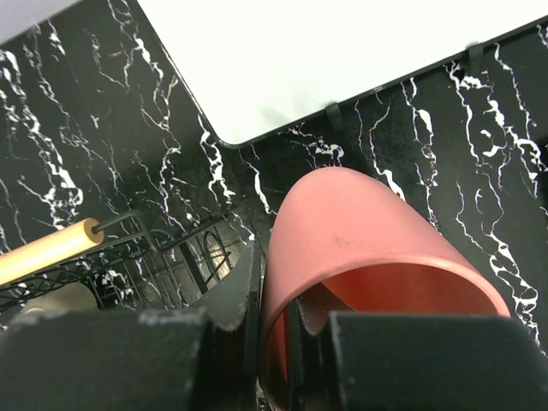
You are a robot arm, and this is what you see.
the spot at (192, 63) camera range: 12 inches.
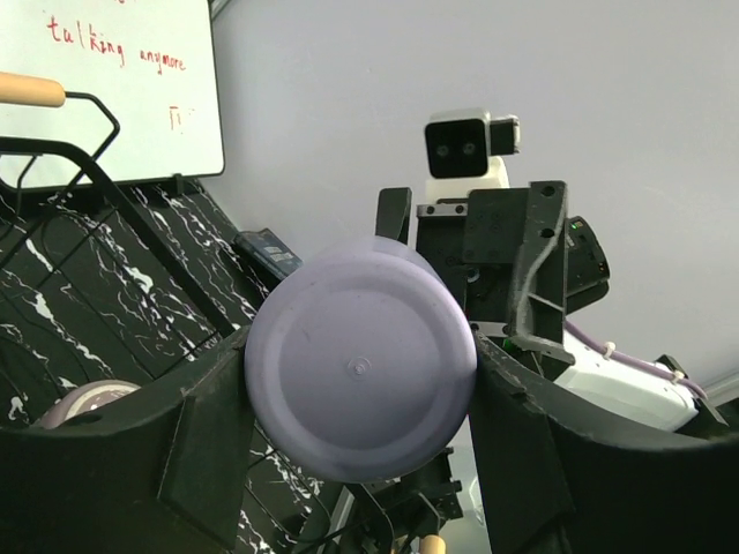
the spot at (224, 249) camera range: 28 inches.
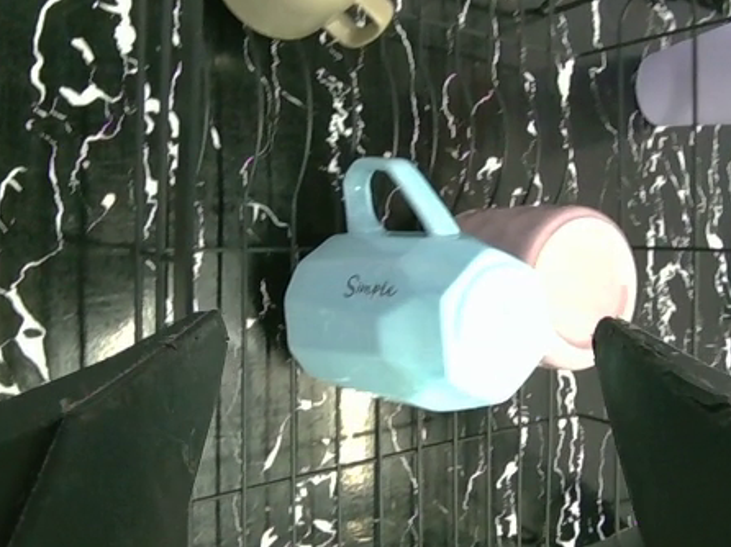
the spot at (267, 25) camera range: 12 inches.
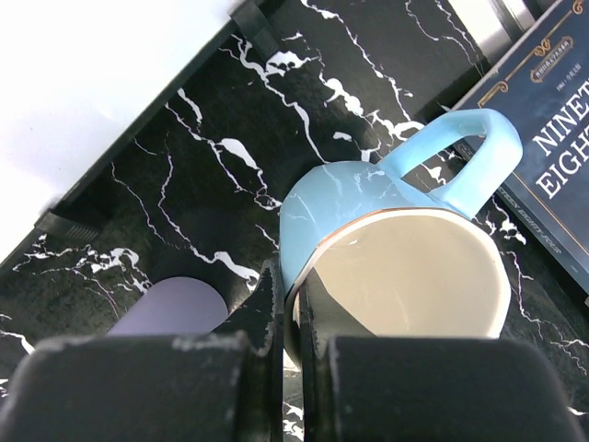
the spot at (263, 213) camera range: 9 inches.
